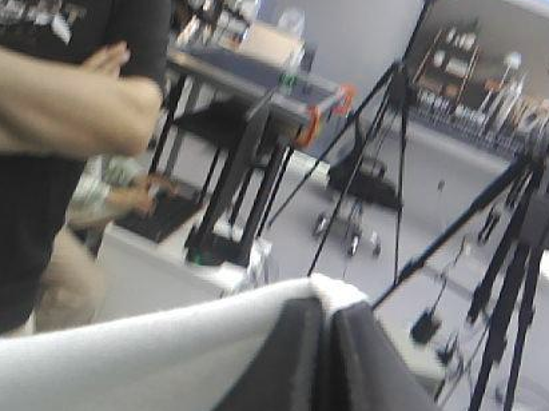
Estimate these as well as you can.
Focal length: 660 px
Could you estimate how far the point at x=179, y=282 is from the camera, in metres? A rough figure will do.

About 1.79 metres.

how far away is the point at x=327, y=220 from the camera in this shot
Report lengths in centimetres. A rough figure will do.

Roughly 416 centimetres.

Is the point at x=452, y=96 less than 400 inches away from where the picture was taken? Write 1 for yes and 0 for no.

1

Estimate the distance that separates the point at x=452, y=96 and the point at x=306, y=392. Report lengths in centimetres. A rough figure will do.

Somewhere around 483 centimetres.

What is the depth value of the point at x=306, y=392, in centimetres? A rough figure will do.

About 9 centimetres.

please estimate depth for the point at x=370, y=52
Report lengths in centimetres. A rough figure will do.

Estimated at 438 centimetres.

